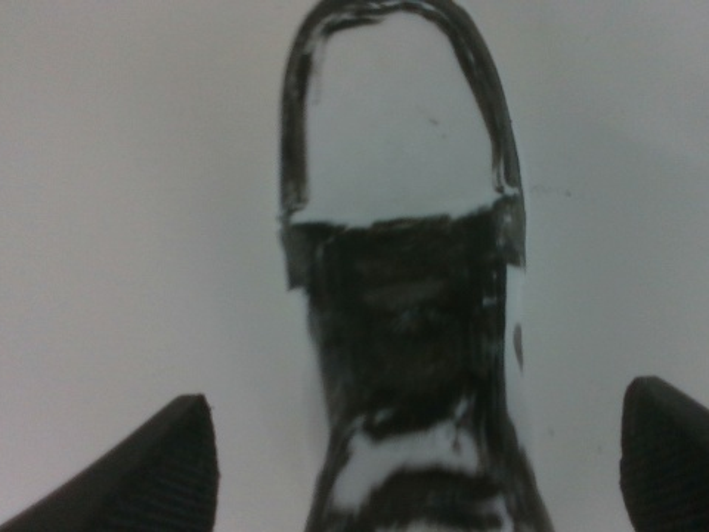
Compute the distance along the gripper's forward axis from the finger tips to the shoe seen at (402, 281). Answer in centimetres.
1.9 centimetres
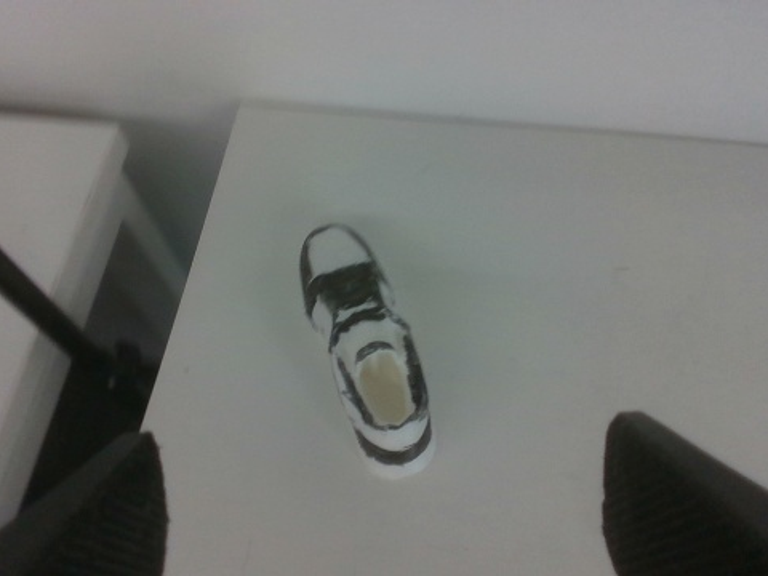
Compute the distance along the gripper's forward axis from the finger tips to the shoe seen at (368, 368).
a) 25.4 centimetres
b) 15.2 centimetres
a) 25.4 centimetres
